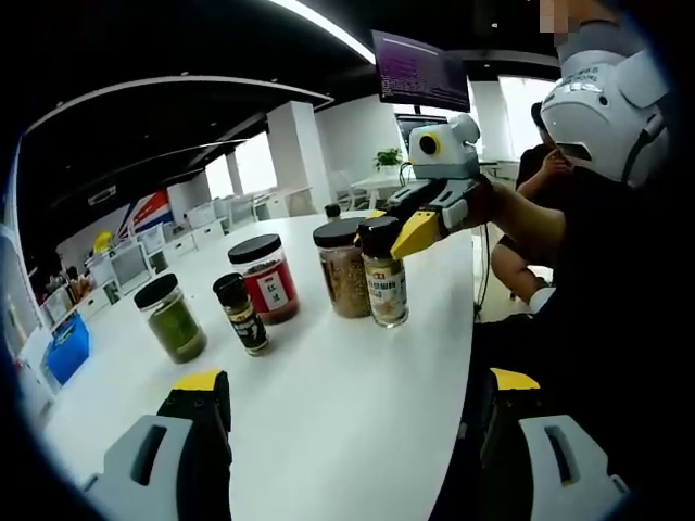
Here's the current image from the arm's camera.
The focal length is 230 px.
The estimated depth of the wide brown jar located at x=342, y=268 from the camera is 28.5 cm.
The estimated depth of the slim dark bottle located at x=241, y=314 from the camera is 24.3 cm.
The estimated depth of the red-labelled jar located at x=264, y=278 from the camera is 29.9 cm.
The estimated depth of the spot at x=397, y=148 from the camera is 436.2 cm.
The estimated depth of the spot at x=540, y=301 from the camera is 36.3 cm.
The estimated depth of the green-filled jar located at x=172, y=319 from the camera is 24.1 cm.
